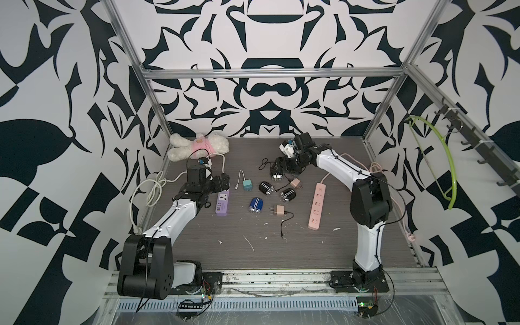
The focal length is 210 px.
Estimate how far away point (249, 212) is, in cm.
92.0
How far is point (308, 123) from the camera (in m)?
1.20
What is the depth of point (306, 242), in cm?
85.7
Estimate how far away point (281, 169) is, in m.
0.84
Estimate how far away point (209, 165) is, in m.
0.82
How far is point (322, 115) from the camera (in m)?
1.15
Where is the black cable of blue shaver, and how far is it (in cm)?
(286, 211), 91.7 cm
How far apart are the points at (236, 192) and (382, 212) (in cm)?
61.9
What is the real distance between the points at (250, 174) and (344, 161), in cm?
53.0
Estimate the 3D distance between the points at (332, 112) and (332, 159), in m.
0.58
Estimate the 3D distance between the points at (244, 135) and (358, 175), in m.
0.80
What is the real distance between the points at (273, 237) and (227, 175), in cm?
32.2
